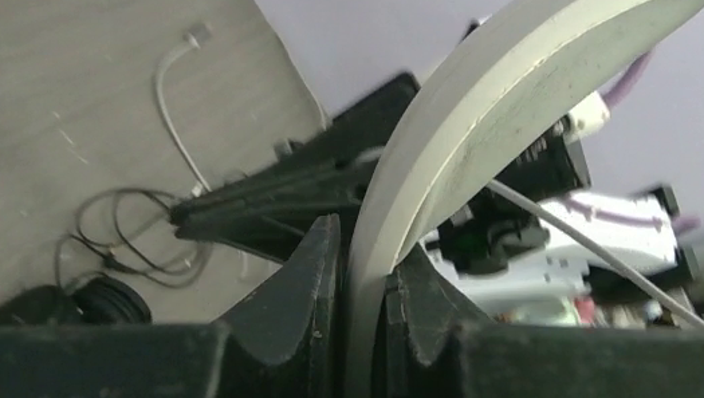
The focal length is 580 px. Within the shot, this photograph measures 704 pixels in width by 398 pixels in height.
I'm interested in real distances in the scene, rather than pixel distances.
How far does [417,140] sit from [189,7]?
70.2 cm

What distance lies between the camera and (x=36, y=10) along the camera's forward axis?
0.567 m

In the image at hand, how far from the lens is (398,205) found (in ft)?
0.334

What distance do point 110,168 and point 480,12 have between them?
489 mm

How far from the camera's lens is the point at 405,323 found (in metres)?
0.078

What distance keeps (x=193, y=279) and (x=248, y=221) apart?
1.245 ft

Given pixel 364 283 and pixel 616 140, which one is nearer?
pixel 364 283

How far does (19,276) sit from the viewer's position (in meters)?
0.486

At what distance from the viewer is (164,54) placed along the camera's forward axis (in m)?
0.674

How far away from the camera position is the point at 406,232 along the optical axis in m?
0.103

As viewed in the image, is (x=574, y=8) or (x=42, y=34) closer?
(x=574, y=8)

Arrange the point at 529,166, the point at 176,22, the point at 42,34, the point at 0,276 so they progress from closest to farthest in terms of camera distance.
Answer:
the point at 529,166 < the point at 0,276 < the point at 42,34 < the point at 176,22

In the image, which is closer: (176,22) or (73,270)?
(73,270)

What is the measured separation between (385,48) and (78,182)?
1.487 ft

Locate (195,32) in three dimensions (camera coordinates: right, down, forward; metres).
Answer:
(-0.197, -0.210, 0.721)

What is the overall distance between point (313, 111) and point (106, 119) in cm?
33.3

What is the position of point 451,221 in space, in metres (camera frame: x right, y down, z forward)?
(0.067, 0.015, 0.393)

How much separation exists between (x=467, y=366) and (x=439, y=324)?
4.6 cm

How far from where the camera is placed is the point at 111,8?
63.6 cm

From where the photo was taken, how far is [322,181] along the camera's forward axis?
0.263 m

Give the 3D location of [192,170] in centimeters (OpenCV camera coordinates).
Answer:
(-17.8, -3.2, 65.3)

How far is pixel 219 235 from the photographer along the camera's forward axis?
0.260 metres

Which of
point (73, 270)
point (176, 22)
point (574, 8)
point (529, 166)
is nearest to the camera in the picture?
point (574, 8)
